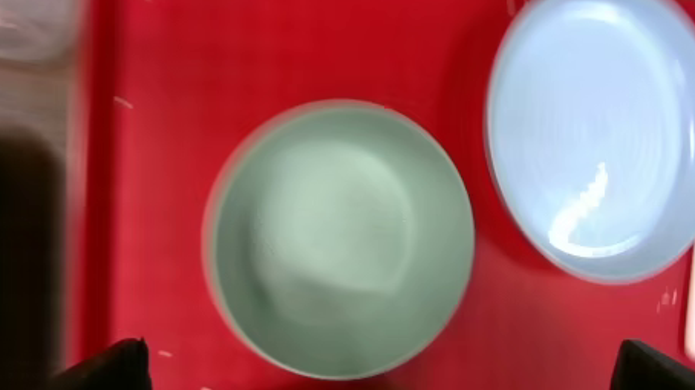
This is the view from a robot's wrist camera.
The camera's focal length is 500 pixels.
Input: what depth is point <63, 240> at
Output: approx. 9 inches
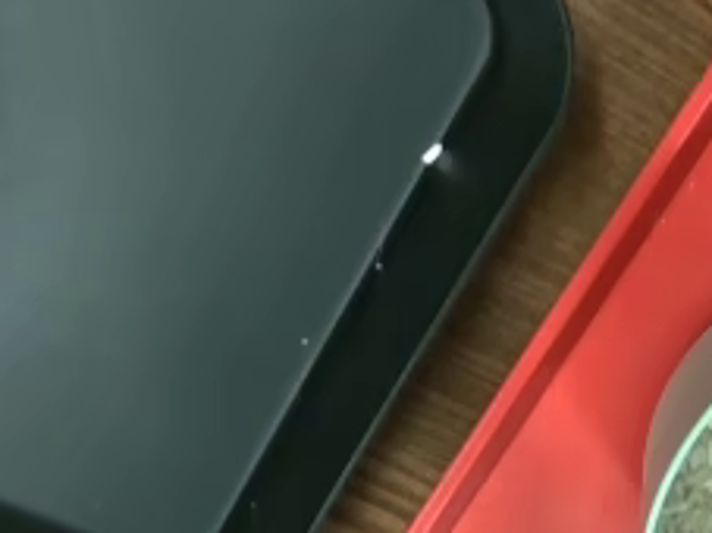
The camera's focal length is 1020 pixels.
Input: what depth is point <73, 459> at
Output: approx. 9 inches
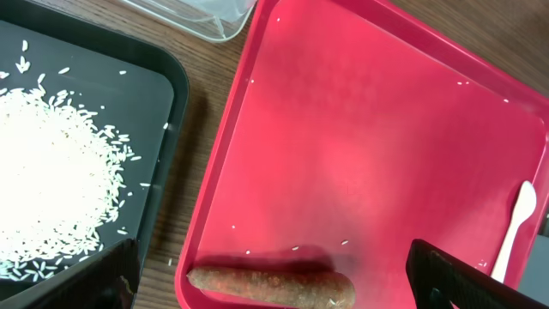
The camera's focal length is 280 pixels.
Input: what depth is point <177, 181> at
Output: approx. 8 inches
